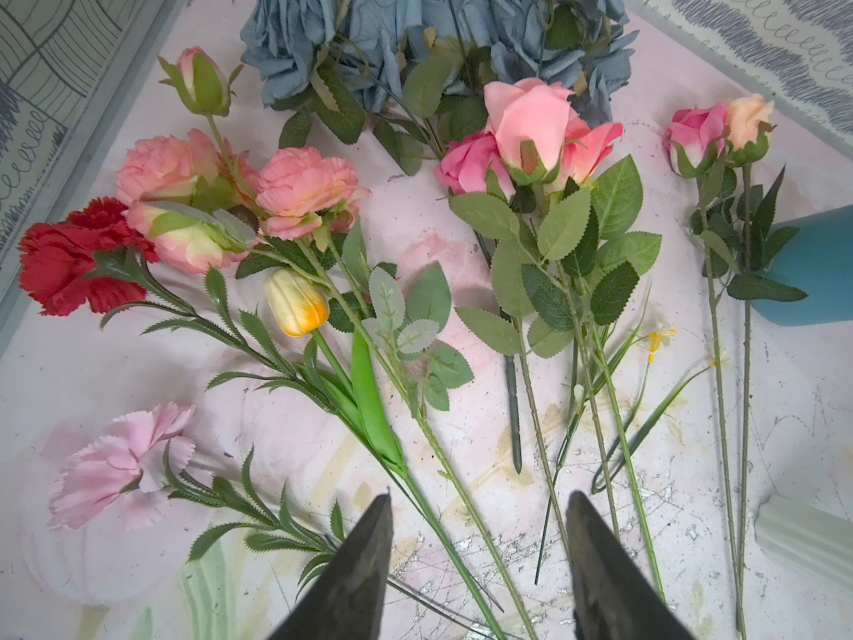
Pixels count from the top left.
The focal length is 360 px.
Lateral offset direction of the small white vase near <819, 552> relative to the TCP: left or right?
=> From what I can see, right.
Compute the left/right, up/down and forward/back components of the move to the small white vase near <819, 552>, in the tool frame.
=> Using the gripper's own axes, the move from the fingertips to the small white vase near <819, 552> is 28.5 centimetres to the right, 21.6 centimetres down and 12.0 centimetres forward.
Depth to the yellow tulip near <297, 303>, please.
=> 23.2 centimetres or so.
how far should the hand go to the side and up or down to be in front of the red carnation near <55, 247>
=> The move is 21.7 centimetres to the left and 3.2 centimetres up.
